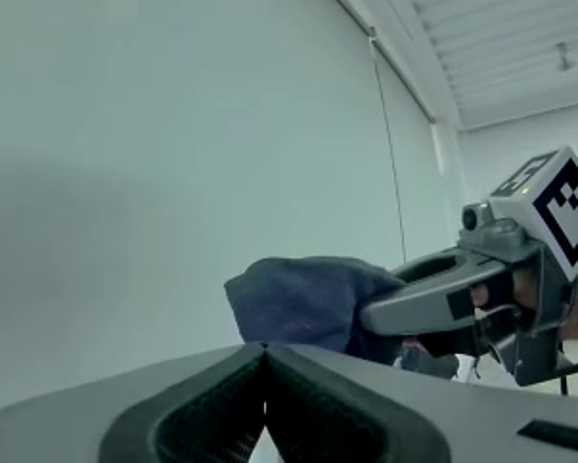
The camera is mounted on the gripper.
Less than 0.086 metres between the lens and the spot at (309, 284)? Return JSON.
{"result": false}

Compute the depth of the spot at (154, 375) in camera coordinates. I need it in m. A rough figure will do. Return JSON.
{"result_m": 0.08}

Work out how far the spot at (111, 138) is from the spot at (154, 375). I need it in m. A rough figure will do. Return JSON.
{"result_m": 0.48}

